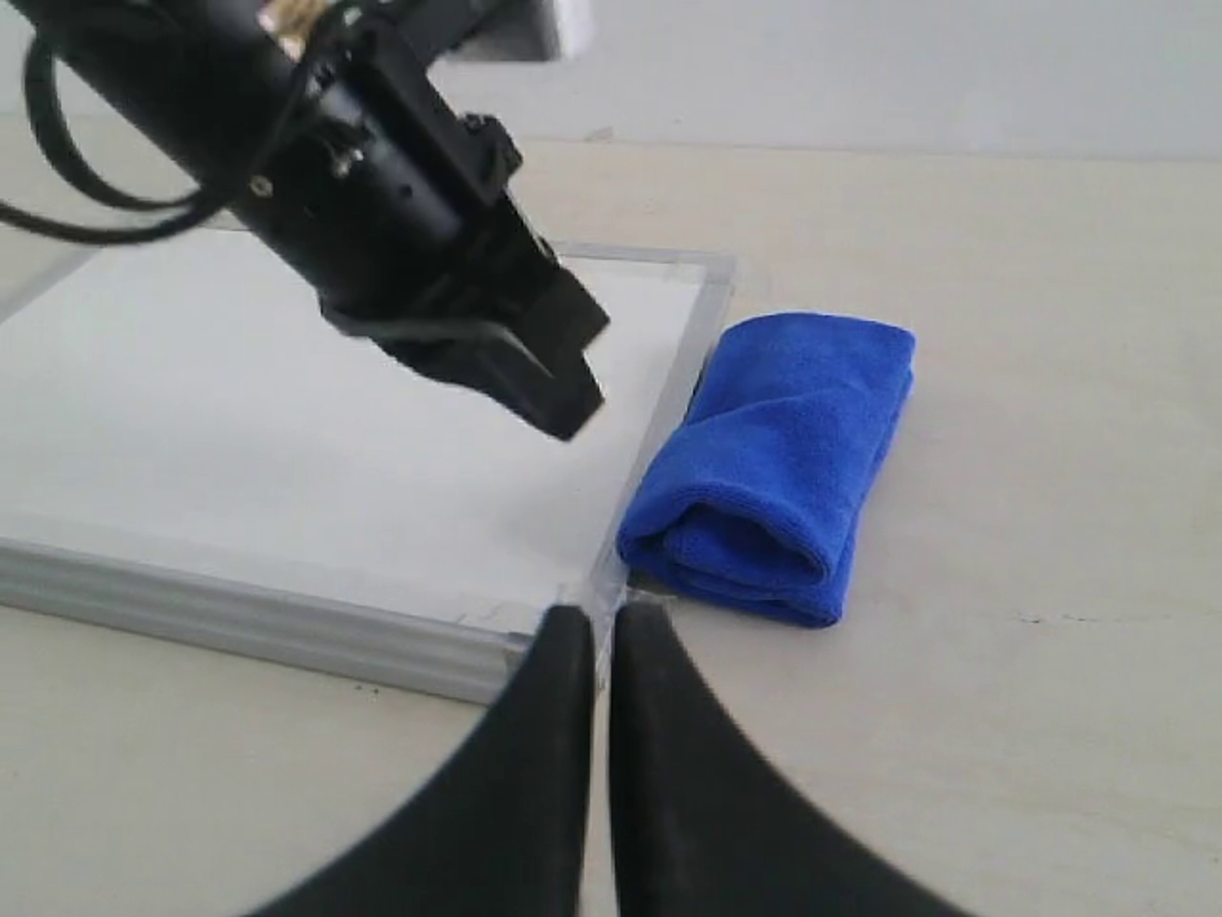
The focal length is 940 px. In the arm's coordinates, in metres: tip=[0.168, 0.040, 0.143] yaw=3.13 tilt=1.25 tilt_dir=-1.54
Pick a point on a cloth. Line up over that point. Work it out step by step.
Cloth: at (783, 469)
Spot straight below the gripper: below the picture
Gap right in the picture ~ 0.044 m
Gap up in the picture ~ 0.133 m
Picture right, in the arm's axes = (cos(yaw), sin(yaw)) = (cos(3.13), sin(3.13)) = (-1.000, 0.012)
Picture up, in the arm's axes = (-sin(yaw), cos(yaw)) = (-0.012, -1.000)
Move = gap right * picture right + gap up * picture up = 0.044 * (-1.000, 0.012) + 0.133 * (-0.012, -1.000) = (-0.046, -0.132) m
New position = tip + move = (0.168, 0.040) + (-0.046, -0.132) = (0.122, -0.092) m
Length of the move = sqrt((-0.046)**2 + (-0.132)**2) = 0.140 m
Lined up already (within 0.02 m)? 0.140 >= 0.02, so no
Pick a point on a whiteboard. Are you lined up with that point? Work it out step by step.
Whiteboard: at (251, 423)
Spot straight below the gripper: below the picture
Gap right in the picture ~ -0.145 m
Gap up in the picture ~ 0.205 m
Picture right, in the arm's axes = (cos(yaw), sin(yaw)) = (cos(3.13), sin(3.13)) = (-1.000, 0.012)
Picture up, in the arm's axes = (-sin(yaw), cos(yaw)) = (-0.012, -1.000)
Move = gap right * picture right + gap up * picture up = -0.145 * (-1.000, 0.012) + 0.205 * (-0.012, -1.000) = (0.143, -0.207) m
New position = tip + move = (0.168, 0.040) + (0.143, -0.207) = (0.311, -0.167) m
Length of the move = sqrt(0.143**2 + (-0.207)**2) = 0.252 m
Lined up (within 0.02 m)? 0.252 >= 0.02, so no
